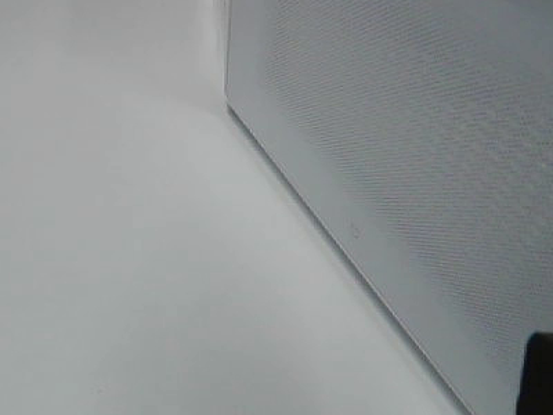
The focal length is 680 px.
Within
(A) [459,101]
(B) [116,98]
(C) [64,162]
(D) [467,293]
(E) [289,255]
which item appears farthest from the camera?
(B) [116,98]

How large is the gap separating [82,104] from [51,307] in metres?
0.190

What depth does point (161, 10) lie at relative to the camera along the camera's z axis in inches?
24.80

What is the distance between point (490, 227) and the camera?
320mm

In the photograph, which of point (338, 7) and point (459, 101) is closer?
point (459, 101)

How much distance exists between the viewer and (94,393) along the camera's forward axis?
377mm

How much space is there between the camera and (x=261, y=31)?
17.81 inches

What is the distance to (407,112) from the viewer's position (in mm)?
346

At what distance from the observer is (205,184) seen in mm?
487

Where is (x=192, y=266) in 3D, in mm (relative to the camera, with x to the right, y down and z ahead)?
(-54, 38, 439)

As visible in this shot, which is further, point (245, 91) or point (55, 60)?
point (55, 60)

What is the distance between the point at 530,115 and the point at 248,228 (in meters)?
0.226

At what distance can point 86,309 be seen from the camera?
41.2 centimetres

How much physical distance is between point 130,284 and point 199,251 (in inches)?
1.98

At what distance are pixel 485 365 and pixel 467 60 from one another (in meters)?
0.161

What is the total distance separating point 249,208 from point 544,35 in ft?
0.832

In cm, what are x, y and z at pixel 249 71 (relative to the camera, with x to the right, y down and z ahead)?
(-1.9, -9.8, 48.8)

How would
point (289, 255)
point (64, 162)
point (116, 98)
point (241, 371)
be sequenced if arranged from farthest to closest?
point (116, 98), point (64, 162), point (289, 255), point (241, 371)

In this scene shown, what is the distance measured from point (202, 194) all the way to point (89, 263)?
94 millimetres

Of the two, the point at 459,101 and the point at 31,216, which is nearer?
the point at 459,101

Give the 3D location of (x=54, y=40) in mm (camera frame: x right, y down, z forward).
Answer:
(-193, -145, 588)

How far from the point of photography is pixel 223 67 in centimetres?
57.9

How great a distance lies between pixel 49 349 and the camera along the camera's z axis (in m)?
0.392
